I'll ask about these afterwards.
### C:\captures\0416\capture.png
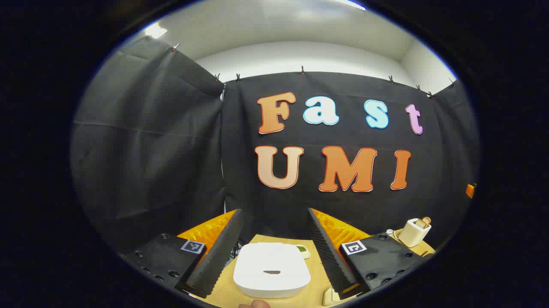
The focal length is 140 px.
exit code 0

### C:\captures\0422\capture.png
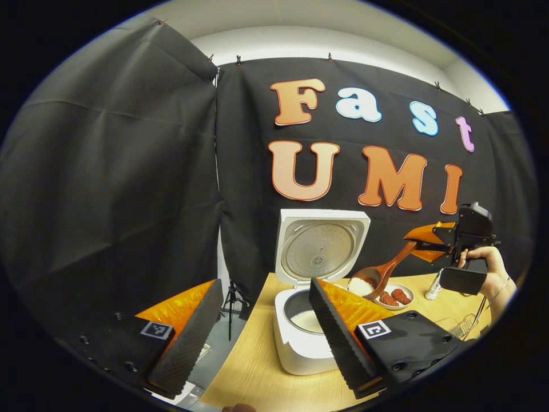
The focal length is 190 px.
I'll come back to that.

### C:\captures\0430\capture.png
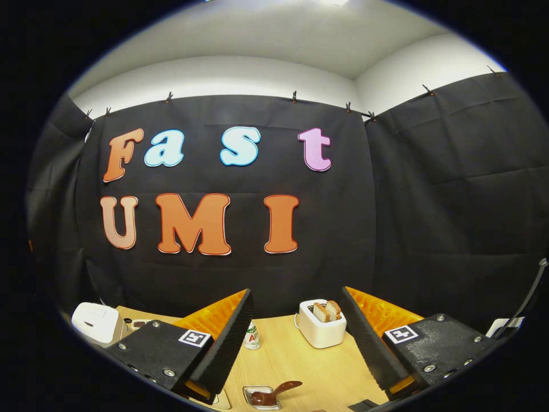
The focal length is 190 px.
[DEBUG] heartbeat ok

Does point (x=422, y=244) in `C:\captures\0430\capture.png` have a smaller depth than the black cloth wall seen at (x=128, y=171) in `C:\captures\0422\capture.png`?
no
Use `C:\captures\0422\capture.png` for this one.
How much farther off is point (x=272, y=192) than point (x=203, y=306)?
791 millimeters
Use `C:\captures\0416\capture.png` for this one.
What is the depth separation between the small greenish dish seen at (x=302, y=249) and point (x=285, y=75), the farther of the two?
332 millimeters
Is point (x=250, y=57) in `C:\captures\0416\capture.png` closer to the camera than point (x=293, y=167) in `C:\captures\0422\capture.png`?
no
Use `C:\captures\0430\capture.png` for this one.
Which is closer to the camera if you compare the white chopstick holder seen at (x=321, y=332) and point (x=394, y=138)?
the white chopstick holder seen at (x=321, y=332)
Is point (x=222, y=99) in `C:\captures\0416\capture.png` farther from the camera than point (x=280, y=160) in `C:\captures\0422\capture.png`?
yes
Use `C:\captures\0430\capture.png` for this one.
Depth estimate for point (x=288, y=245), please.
856 millimeters
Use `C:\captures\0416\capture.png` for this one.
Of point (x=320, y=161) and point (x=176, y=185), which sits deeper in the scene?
point (x=320, y=161)
